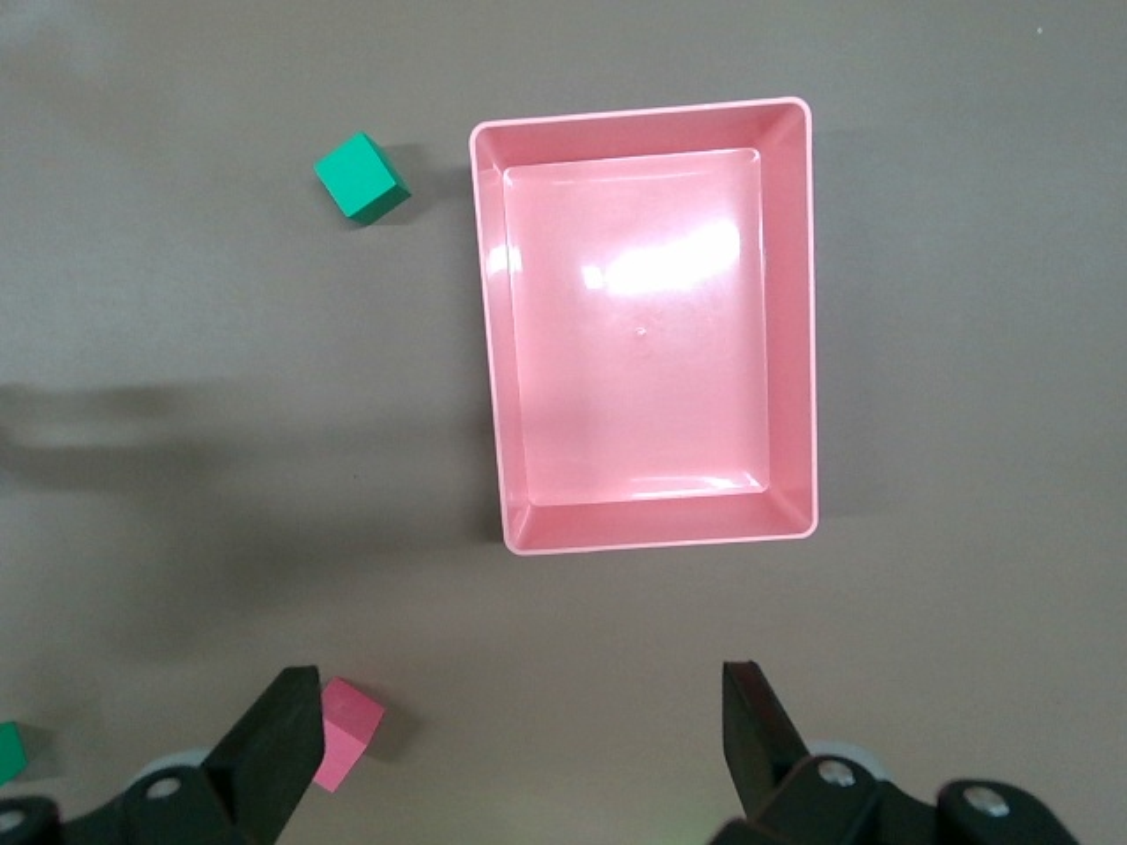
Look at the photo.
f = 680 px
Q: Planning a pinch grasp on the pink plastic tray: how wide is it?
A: roughly 24.3 cm
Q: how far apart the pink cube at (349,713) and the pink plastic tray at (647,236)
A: roughly 50.9 cm
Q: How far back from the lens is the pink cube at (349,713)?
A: roughly 62.8 cm
